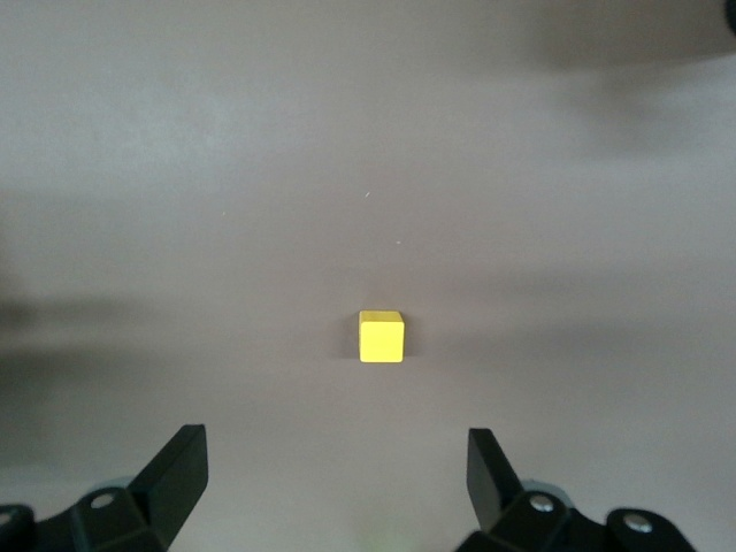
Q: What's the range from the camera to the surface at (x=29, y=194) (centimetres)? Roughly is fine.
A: About 52 cm.
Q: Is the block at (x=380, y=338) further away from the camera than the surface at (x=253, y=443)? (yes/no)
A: No.
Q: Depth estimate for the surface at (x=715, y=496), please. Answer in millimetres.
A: About 620 mm.
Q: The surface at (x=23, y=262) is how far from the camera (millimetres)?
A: About 541 mm.
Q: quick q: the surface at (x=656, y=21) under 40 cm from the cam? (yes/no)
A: No.
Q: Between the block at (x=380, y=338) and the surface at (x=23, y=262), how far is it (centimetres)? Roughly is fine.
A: About 45 cm.
